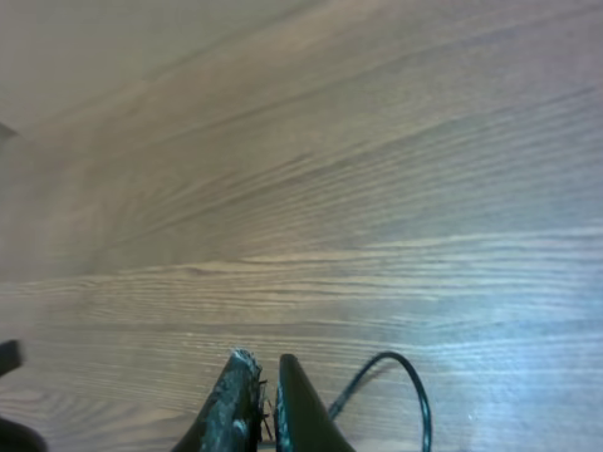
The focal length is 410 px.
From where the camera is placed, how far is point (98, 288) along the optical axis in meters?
0.556

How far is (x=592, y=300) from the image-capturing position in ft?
0.977

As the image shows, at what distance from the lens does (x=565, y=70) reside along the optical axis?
0.369 metres

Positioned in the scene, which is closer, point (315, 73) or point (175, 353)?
point (175, 353)

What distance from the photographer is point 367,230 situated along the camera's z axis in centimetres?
40.0

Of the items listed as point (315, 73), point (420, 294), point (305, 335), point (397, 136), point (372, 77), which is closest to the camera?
point (420, 294)

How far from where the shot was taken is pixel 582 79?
1.181 ft

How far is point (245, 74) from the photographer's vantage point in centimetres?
58.4

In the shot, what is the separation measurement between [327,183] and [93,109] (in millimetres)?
582

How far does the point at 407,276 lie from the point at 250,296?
0.165 m

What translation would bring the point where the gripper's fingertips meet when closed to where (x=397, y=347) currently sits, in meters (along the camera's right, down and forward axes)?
(0.086, 0.067, 0.251)

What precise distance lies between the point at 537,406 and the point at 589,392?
33mm

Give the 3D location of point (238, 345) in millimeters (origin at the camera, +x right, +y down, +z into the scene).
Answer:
(-66, 123, 416)

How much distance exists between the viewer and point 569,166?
33.8 centimetres

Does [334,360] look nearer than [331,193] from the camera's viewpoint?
Yes

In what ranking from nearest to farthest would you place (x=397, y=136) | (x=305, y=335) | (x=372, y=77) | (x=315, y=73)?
(x=305, y=335)
(x=397, y=136)
(x=372, y=77)
(x=315, y=73)

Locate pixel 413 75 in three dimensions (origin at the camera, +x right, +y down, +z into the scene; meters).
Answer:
(0.120, -0.161, 0.443)

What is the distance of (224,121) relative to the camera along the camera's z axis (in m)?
0.567

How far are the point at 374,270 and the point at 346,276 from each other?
2.8 cm

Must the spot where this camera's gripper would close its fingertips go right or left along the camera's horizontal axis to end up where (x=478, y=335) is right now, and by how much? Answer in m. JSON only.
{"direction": "right", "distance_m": 0.142}

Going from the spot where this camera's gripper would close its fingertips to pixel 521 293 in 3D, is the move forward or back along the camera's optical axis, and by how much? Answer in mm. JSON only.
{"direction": "forward", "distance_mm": 224}

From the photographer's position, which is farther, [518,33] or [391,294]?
[518,33]

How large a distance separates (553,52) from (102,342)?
591 millimetres

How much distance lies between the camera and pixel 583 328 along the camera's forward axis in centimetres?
29.4

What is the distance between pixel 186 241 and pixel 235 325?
140 mm

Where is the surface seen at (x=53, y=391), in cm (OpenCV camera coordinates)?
(-33.1, 22.1, 52.0)

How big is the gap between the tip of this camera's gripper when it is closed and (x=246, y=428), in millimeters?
34
